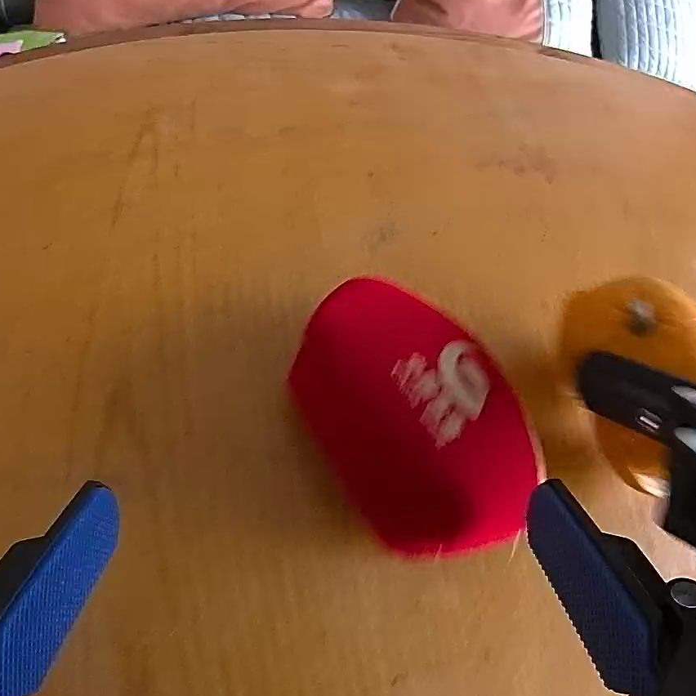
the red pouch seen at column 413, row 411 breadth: 5.3 centimeters
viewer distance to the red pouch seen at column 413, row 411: 12.0 centimeters
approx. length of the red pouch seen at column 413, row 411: 8.1 centimeters
